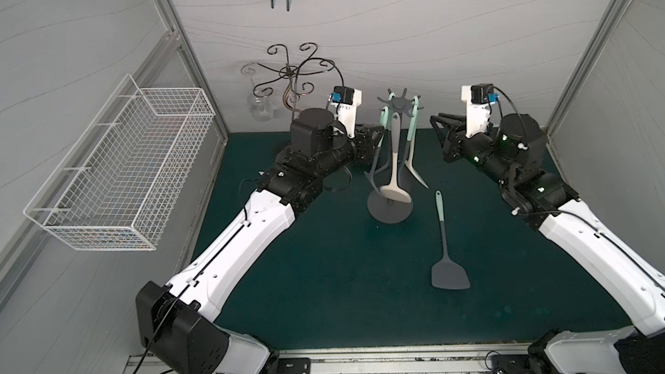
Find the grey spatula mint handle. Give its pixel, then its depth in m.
(447, 274), 0.886 m
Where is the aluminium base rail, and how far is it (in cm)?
(362, 373), 76.0 cm
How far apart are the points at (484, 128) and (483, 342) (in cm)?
52.1
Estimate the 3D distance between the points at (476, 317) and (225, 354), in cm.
59.9
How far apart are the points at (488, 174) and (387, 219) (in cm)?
49.0
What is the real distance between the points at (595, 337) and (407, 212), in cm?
55.6
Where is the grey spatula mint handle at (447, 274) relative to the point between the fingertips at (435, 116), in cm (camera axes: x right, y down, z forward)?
6.5, 38.3, 19.3
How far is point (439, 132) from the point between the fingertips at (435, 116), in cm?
4.2
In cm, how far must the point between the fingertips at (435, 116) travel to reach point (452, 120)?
6.3
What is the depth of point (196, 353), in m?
0.406
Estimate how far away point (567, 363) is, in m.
0.609
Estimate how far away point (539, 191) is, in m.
0.521
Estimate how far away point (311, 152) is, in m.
0.538
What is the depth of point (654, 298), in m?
0.419
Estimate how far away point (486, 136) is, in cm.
60.6
